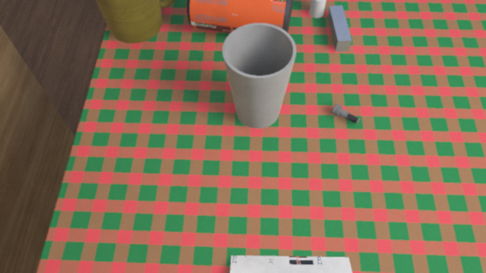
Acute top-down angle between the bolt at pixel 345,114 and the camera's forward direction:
54 deg
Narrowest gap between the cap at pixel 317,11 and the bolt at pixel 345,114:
14.5 centimetres
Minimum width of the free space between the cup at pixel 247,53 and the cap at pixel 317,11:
13.9 centimetres
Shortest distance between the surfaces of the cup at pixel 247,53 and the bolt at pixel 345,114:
5.7 centimetres
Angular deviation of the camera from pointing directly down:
31 deg
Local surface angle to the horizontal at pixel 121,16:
87 deg
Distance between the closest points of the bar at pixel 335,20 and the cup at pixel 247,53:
10.5 centimetres
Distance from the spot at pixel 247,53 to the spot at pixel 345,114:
12.8 centimetres
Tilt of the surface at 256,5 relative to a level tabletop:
41 deg
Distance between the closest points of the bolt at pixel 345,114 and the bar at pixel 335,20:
8.6 centimetres
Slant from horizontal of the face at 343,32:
0 deg
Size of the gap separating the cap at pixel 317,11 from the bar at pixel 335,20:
0.6 centimetres
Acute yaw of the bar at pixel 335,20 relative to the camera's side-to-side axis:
86 deg
